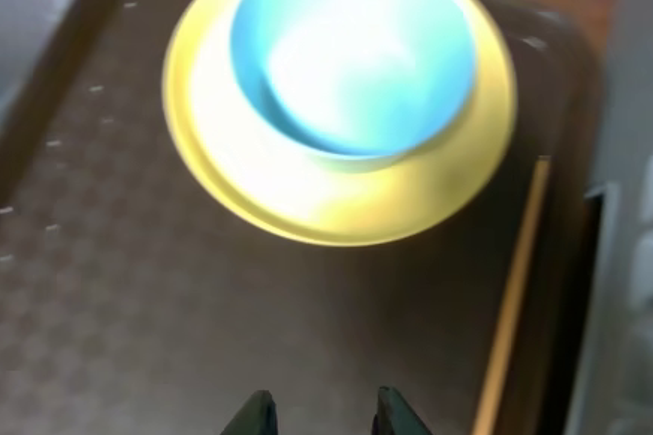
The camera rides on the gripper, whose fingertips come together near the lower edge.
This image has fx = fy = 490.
Query: Are my finger tips less than 8.3 cm off from the wooden chopstick located at (507, 317)? Reply YES or NO.
Result: NO
